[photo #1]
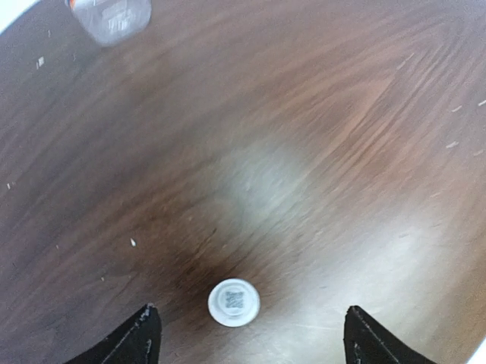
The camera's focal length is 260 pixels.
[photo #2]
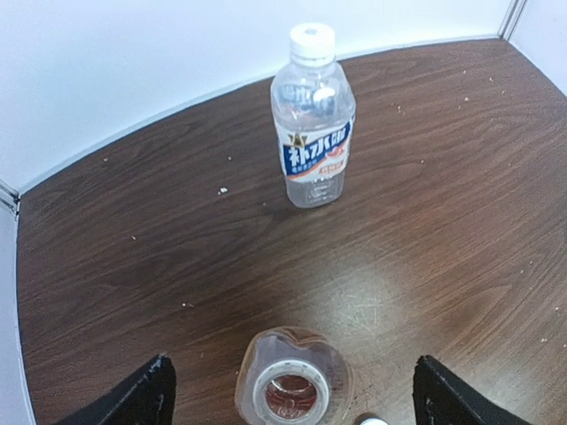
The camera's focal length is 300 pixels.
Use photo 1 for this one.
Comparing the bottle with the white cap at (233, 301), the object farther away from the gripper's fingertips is the bottle.
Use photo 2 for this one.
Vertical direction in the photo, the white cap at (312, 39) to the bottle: down.
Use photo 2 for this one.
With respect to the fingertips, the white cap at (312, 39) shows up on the right side of the frame.
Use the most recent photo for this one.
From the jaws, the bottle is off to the right as seen in the photo.
